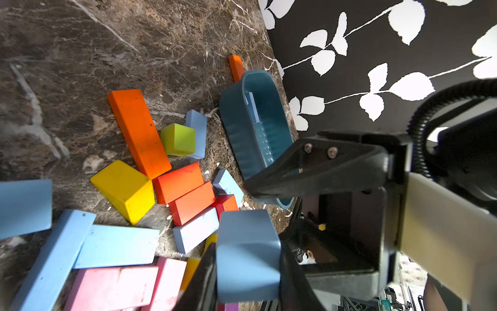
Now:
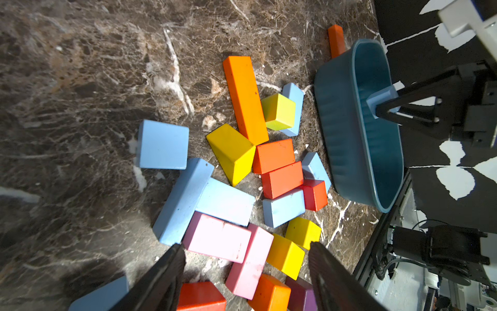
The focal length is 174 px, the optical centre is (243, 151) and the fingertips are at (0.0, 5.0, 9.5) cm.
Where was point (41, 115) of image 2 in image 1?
out of view
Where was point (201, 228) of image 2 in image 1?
[87, 286]
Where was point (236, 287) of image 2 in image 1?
out of view
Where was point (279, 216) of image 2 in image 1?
[191, 240]
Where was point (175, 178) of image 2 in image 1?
[44, 237]
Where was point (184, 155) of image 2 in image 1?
[47, 213]
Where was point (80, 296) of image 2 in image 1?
out of view
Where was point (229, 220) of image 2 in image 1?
[128, 263]
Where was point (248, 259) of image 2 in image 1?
[156, 297]
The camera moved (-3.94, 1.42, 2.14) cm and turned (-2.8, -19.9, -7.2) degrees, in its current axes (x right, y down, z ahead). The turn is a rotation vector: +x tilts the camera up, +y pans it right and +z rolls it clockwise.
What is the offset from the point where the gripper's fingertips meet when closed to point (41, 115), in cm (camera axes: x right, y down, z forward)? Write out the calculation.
Same point in image 1: out of view, so can't triangulate
Estimated depth ≈ 10.5 cm
Right of the camera ≈ -12.3 cm
Down from the camera ≈ -2.0 cm
From the fingertips = (right, down, depth) - fingertips = (-12.3, -2.0, 10.5) - (0.0, 5.0, 9.5) = (-12.3, -7.0, 1.0) cm
Between the fingers? no
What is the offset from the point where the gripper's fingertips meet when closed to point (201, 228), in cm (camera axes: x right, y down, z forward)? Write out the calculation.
Same point in image 1: (87, 286)
Lens distortion: small
With the camera's turn undone = (87, 286) rotated by (2.8, 19.9, 7.2) degrees = (165, 235)
Parallax in x = 165 - 201 = -36 px
Pixels from centre = 165 - 243 = -78 px
Depth = (focal length × move right - pixels from centre × move ahead) / parallax = (174 × (-3.94) - (-78) × 2.14) / (-36) = (-685.56 - (-166.92)) / (-36) = -518.64 / (-36) = 14.4 cm
Right of the camera ≈ -3.5 cm
Down from the camera ≈ 6.0 cm
From the fingertips = (right, down, depth) - fingertips = (-3.5, 6.0, 14.4) - (0.0, 5.0, 9.5) = (-3.5, 1.0, 4.9) cm
Between the fingers? no
